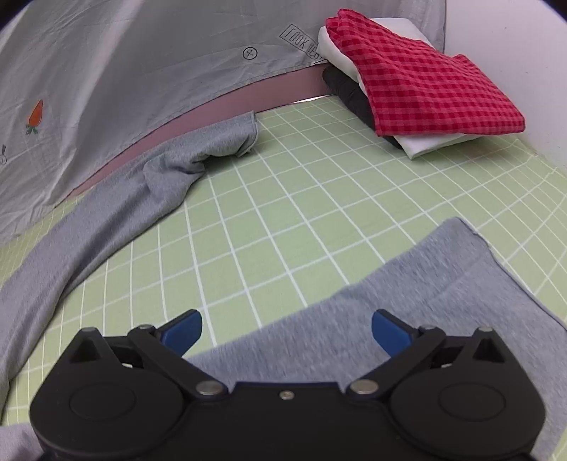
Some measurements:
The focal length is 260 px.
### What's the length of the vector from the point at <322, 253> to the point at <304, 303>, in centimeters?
5 centimeters

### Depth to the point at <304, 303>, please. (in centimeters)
20 centimeters

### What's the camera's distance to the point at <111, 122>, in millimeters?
362 millimeters

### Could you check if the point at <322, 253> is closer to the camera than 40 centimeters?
yes

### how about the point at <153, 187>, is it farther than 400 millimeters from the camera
no

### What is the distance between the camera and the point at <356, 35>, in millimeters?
235 millimeters

